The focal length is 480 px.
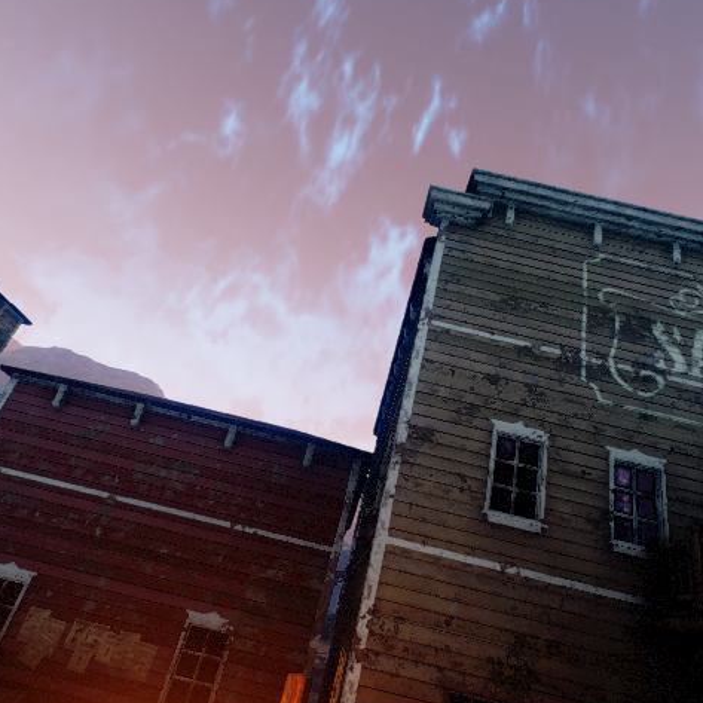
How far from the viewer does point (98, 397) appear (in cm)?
1090

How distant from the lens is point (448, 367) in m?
8.45

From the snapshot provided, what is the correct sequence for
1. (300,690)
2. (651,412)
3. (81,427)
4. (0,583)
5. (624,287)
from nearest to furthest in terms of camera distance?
(300,690) → (651,412) → (624,287) → (81,427) → (0,583)

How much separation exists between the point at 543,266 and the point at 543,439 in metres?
3.79

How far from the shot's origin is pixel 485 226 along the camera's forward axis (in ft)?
33.3

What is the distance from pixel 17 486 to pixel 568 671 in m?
10.6

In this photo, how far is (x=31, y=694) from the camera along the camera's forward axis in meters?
8.15

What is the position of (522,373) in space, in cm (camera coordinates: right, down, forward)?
(310, 42, 846)

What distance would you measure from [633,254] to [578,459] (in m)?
4.99

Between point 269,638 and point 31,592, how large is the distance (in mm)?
4561

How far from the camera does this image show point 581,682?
6.11 meters

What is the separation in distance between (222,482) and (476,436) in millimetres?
5547

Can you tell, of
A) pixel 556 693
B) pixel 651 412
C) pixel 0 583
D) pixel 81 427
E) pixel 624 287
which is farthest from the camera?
pixel 0 583

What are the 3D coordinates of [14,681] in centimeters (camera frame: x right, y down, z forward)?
(-592, 581, 823)

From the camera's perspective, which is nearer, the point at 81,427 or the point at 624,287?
the point at 624,287

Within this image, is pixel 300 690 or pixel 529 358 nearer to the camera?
pixel 300 690

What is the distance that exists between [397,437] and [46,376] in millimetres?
8180

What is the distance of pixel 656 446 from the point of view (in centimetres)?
787

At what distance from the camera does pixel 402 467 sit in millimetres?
7500

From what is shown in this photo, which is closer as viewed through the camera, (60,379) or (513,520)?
(513,520)

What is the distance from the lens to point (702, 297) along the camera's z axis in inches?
375

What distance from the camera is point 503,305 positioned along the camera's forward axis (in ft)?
30.2

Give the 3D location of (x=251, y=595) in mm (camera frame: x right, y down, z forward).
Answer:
(-1932, 4764, 9049)
